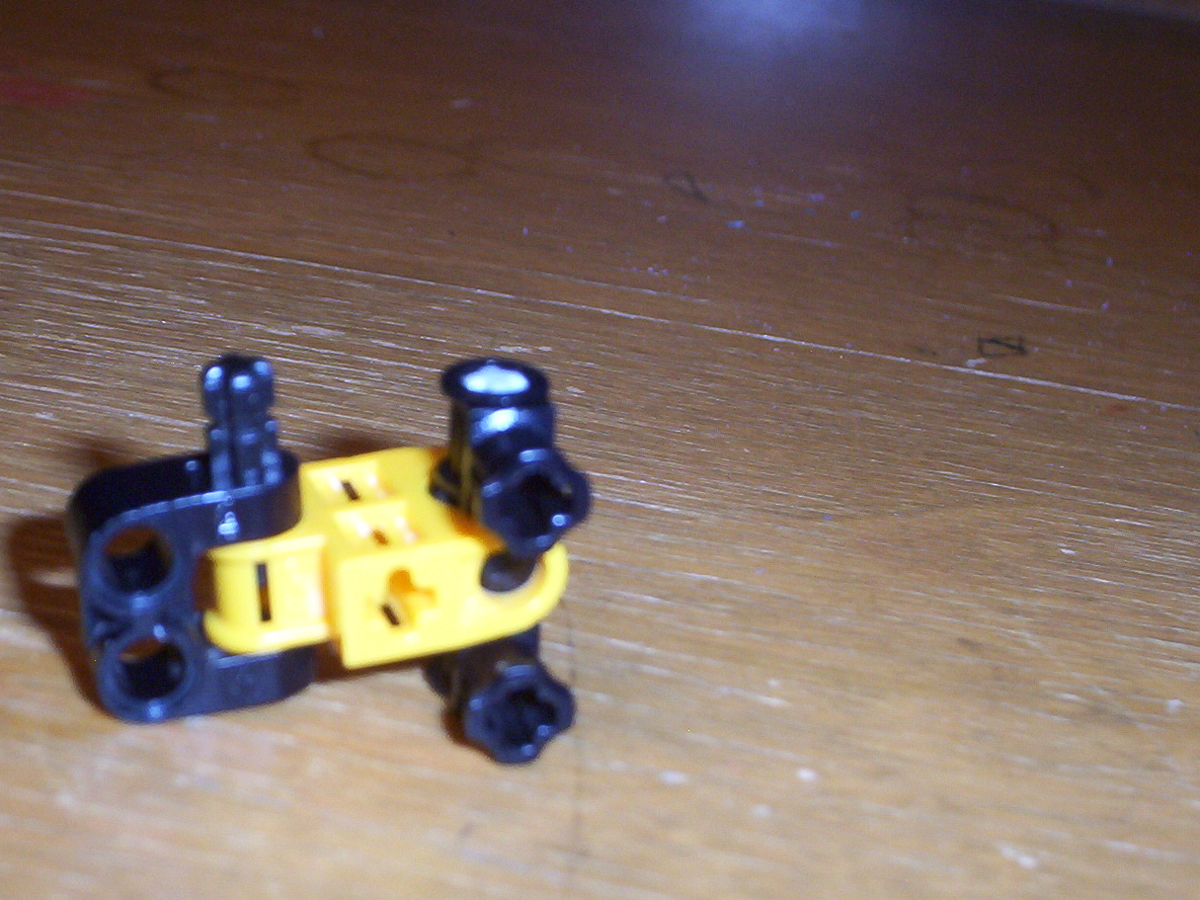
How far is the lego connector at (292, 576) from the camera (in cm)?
14.6
